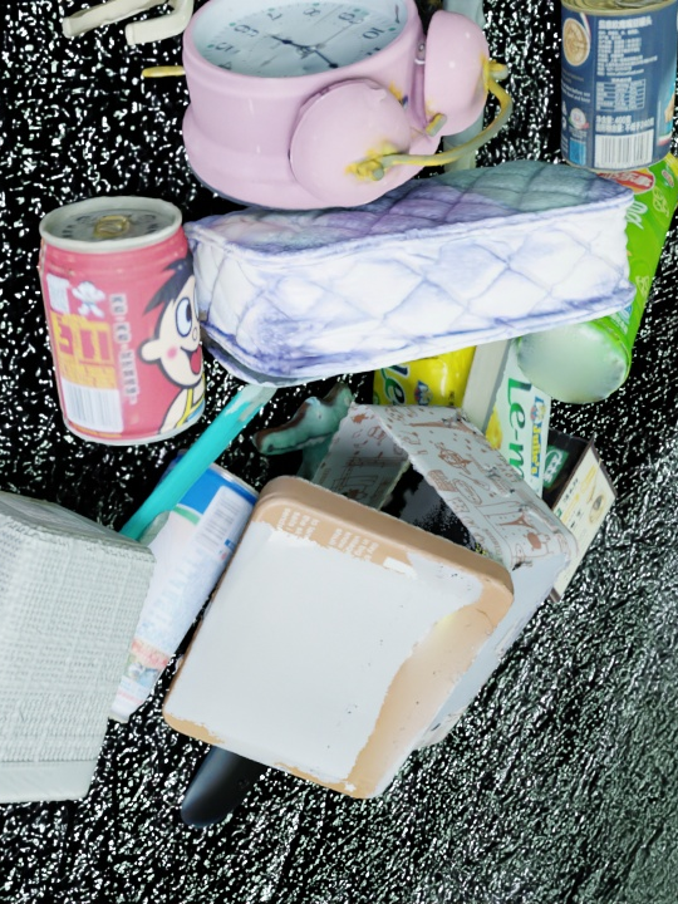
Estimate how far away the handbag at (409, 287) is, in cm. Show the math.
Opposite edges: (198, 310), (626, 233)
Actual size ≈ 20.2 cm
Size in the image = √((626 − 198)² + (310 − 233)²) = 435 px
Focal length ≈ 1150 px
Distance = focal length × actual size ÷ size in the image = 1150 × 20.2 ÷ 435 = 53.4 cm
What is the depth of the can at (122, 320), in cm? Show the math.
Opposite edges: (106, 197), (140, 444)
Actual size ≈ 11.0 cm
Size in the image = √((140 − 106)² + (444 − 197)²) = 249 px
Distance = focal length × actual size ÷ size in the image = 1150 × 11.0 ÷ 249 = 50.8 cm
